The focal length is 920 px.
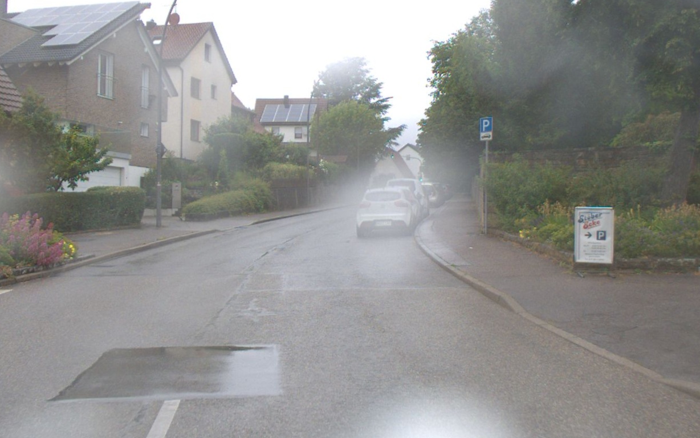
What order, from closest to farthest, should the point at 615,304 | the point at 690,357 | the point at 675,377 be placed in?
the point at 675,377 → the point at 690,357 → the point at 615,304

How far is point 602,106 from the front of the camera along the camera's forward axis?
2750cm

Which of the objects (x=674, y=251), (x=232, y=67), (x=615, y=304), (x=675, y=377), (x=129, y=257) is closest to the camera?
(x=675, y=377)

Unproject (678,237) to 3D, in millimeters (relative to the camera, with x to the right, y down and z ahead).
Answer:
(5781, 307, 16153)

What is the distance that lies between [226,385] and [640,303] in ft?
19.5

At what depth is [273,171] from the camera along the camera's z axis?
54437 millimetres

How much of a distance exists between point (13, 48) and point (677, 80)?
3527 centimetres

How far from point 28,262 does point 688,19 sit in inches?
552

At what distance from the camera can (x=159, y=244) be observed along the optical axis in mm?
26018

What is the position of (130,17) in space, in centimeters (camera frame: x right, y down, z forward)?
(-1132, -993, 4749)

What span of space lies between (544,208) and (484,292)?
776cm

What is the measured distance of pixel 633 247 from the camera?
1609cm

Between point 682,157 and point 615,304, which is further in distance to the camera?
point 682,157

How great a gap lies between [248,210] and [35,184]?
1784 cm

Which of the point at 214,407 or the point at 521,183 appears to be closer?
the point at 214,407

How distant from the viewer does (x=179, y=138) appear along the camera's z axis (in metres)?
61.4

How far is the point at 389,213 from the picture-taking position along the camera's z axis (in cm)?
2849

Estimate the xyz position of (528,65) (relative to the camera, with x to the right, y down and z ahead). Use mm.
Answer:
(5375, -4397, 27538)

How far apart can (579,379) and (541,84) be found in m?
21.4

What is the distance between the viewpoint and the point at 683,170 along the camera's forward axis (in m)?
21.3

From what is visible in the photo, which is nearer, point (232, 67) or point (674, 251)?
point (674, 251)

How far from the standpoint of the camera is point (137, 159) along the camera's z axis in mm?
49343

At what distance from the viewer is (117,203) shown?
111 feet
